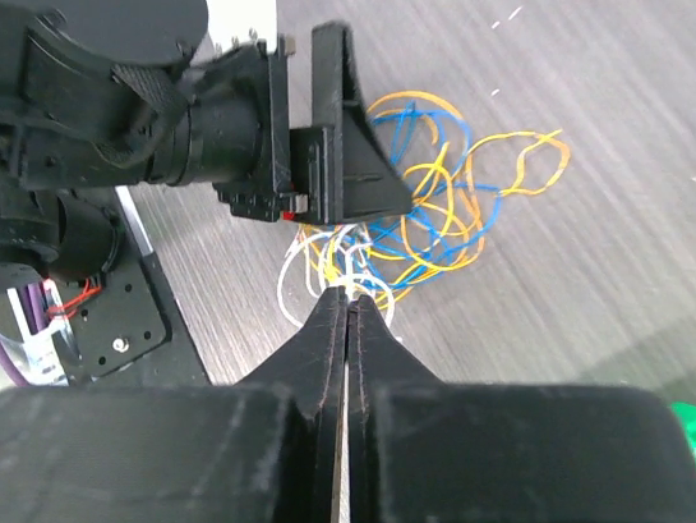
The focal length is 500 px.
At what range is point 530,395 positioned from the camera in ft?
0.114

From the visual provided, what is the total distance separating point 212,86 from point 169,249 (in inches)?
7.20

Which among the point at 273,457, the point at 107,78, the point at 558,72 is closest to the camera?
the point at 273,457

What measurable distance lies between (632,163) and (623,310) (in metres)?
0.101

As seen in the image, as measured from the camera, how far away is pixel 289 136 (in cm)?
25.8

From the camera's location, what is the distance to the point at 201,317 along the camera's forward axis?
14.80 inches

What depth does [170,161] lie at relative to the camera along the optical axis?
226 millimetres

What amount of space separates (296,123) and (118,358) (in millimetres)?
222

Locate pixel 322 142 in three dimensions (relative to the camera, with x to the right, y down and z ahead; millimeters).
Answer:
(-13, -58, 244)

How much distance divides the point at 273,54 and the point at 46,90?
10.9 cm

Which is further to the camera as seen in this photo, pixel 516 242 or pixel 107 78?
pixel 516 242

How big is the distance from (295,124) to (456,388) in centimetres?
37.3

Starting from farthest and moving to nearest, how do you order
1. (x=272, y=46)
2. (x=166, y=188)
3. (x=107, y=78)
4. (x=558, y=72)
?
(x=166, y=188) → (x=558, y=72) → (x=272, y=46) → (x=107, y=78)

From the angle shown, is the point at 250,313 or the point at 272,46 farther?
the point at 250,313

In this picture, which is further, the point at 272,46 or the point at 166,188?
the point at 166,188

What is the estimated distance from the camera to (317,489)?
0.061 m

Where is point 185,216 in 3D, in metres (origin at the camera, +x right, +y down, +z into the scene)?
(-0.126, -0.035, 0.390)

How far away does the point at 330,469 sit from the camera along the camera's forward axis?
62mm

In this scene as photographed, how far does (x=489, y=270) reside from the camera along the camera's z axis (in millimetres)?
344

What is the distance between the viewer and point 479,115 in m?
0.361

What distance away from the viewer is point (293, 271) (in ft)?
1.209

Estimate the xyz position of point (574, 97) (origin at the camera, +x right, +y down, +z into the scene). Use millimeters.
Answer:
(162, -117, 350)
